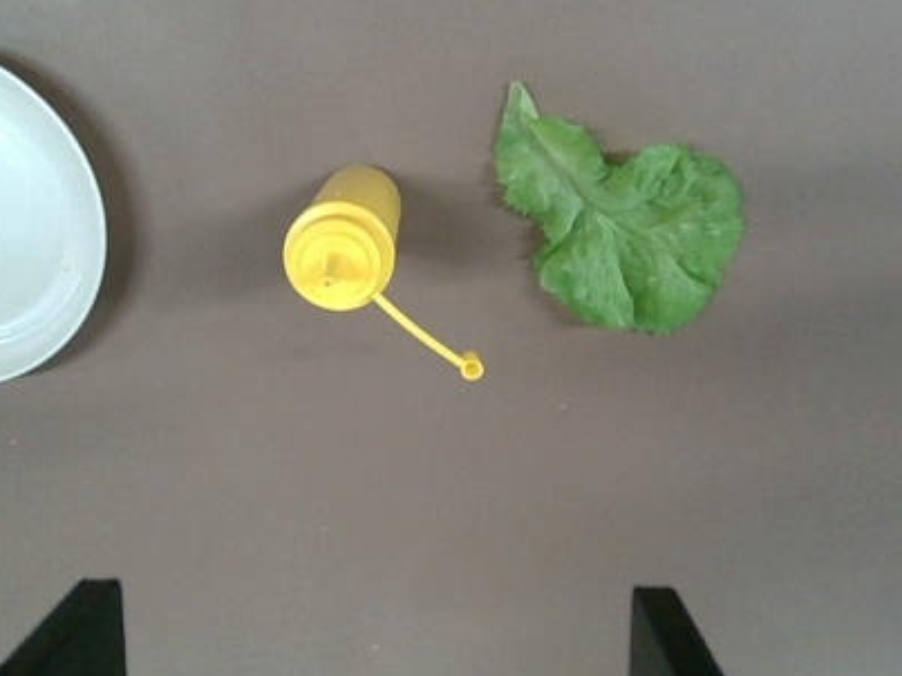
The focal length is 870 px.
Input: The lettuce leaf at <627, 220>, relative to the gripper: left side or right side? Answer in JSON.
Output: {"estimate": "right"}
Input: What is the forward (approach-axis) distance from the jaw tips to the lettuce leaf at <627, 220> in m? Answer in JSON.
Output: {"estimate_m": 0.34}
